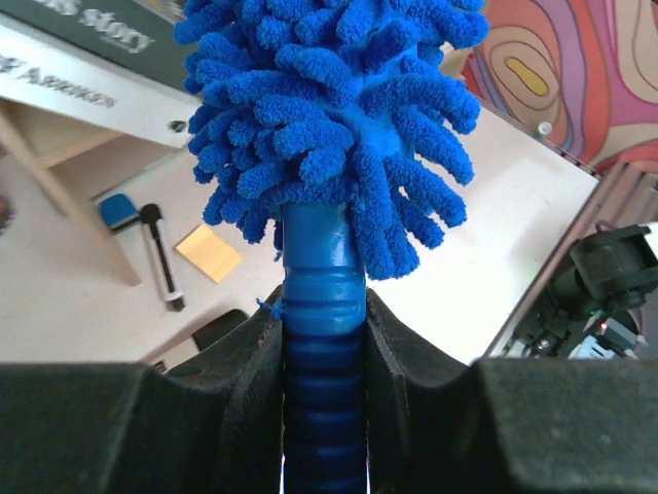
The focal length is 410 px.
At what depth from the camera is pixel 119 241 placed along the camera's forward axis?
0.549 meters

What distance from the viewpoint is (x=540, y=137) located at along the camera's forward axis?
72.6cm

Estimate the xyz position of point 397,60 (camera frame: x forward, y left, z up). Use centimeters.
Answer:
(10.5, -1.8, 4.9)

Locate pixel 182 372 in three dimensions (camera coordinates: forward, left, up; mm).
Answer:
(75, 27, -23)

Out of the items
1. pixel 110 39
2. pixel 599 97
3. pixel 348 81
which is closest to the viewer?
pixel 348 81

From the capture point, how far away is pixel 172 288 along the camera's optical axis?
513 mm

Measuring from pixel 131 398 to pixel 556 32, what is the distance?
786 mm

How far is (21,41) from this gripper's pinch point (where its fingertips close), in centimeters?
20.4

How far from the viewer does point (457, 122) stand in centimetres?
10.8

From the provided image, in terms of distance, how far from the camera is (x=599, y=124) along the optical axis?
0.679 metres

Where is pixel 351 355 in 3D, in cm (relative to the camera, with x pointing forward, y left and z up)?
(11.0, -0.6, -3.0)

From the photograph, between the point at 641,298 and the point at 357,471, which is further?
the point at 641,298

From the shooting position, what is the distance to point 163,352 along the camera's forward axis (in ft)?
1.599

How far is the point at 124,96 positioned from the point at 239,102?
7.76 inches

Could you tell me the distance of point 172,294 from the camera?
0.510 metres

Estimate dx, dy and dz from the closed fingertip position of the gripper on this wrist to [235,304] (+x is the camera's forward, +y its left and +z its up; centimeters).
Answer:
(37.3, 11.9, -5.6)

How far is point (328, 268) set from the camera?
11.0 cm

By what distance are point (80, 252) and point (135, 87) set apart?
36.4cm

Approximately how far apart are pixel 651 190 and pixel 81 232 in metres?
0.889

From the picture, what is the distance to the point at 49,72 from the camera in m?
0.219

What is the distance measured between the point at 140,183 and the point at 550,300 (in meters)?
0.608

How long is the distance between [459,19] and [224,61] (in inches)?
2.50

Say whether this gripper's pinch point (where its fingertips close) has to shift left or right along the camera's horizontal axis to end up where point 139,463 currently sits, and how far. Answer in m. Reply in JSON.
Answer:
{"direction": "left", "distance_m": 0.016}

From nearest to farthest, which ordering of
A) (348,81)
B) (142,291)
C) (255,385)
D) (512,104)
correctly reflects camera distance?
(255,385) → (348,81) → (142,291) → (512,104)

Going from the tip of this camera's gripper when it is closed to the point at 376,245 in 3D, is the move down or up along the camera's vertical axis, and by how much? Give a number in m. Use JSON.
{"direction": "up", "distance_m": 0.018}

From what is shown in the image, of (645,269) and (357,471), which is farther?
(645,269)

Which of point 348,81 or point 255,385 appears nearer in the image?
point 255,385
